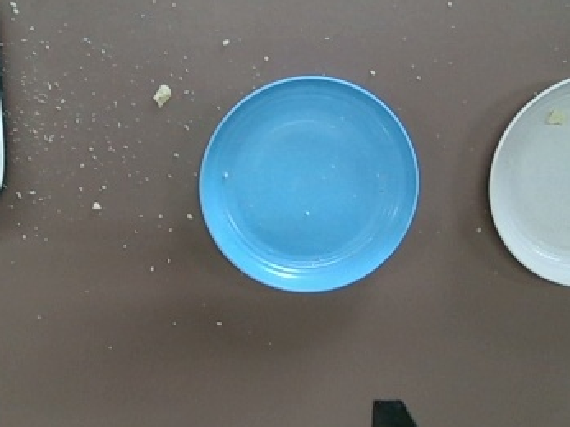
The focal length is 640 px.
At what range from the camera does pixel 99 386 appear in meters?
0.624

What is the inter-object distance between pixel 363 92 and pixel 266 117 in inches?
3.47

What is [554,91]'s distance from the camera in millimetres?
585

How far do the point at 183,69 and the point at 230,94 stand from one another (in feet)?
0.160

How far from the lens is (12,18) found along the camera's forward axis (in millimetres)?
544

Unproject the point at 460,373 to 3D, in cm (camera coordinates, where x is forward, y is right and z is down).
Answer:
(65.0, 17.0, 15.6)

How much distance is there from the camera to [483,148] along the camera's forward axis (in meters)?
0.604

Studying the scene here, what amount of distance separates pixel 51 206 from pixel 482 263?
16.20 inches

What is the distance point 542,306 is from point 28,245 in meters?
0.496

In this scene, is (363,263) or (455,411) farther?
(455,411)

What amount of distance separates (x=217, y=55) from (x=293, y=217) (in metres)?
0.165

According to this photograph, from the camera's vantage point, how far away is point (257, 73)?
57.4cm

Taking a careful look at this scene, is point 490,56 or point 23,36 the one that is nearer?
point 23,36

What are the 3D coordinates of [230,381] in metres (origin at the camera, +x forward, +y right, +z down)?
(0.633, -0.054, 0.165)

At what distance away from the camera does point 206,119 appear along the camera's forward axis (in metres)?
0.579

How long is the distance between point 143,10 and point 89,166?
5.96 inches

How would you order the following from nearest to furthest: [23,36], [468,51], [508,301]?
[23,36]
[468,51]
[508,301]

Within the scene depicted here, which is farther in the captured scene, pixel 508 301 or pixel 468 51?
pixel 508 301

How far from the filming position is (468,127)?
599 mm

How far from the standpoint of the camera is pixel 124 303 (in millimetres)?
608

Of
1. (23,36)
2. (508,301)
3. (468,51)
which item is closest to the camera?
(23,36)

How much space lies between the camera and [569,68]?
59.5 cm

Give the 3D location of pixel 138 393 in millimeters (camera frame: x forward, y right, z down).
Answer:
(628, -145, 177)
